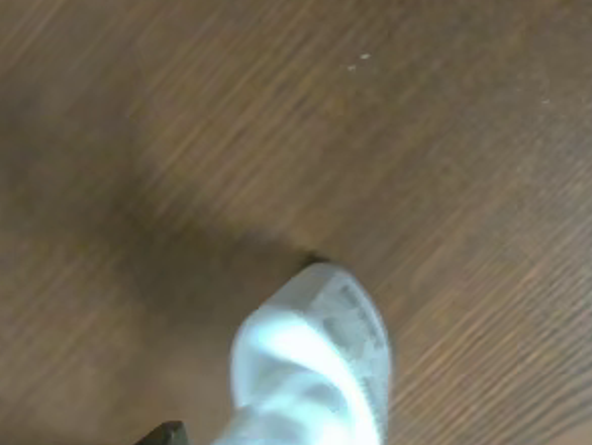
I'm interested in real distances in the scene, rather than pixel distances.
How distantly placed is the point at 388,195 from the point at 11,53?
0.165 m

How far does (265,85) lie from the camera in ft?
0.864

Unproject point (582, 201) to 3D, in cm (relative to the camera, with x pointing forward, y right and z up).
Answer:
(24.3, 11.2, 0.8)

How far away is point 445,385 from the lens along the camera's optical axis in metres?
0.261

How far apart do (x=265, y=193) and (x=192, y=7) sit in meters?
0.079

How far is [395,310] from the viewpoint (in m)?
0.262

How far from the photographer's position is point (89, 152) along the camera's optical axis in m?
0.280

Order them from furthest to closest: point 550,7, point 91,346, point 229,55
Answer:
point 91,346 → point 229,55 → point 550,7

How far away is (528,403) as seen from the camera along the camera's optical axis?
0.255m

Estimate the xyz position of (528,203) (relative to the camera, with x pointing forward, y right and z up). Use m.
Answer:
(0.247, 0.091, 0.008)

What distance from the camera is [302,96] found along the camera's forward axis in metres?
0.261

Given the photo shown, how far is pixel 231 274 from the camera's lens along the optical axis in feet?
0.899

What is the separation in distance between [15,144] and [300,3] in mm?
131

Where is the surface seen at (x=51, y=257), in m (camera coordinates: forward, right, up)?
(0.288, -0.100, -0.015)

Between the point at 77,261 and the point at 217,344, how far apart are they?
0.222 ft

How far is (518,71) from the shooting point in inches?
9.57

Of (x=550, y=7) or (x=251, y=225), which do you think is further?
(x=251, y=225)

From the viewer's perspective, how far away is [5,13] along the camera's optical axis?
282 mm

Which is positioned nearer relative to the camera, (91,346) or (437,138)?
(437,138)

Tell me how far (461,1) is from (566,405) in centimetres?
16.5

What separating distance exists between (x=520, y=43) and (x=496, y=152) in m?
0.043

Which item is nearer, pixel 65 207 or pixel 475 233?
pixel 475 233

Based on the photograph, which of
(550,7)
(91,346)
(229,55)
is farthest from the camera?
(91,346)
